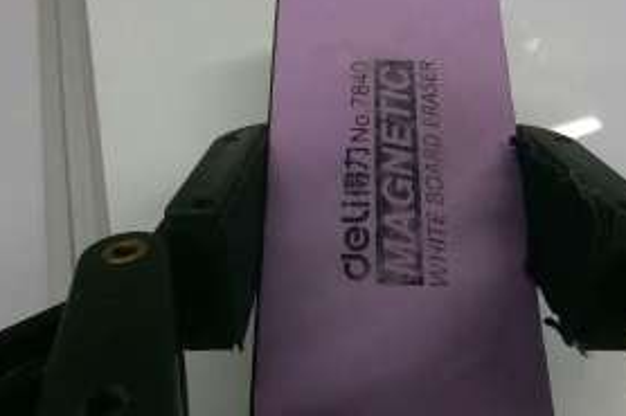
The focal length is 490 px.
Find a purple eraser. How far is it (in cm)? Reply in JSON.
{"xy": [399, 315], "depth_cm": 7.9}
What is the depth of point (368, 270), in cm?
8.1
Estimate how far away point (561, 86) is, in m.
0.161
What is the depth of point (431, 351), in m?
0.077
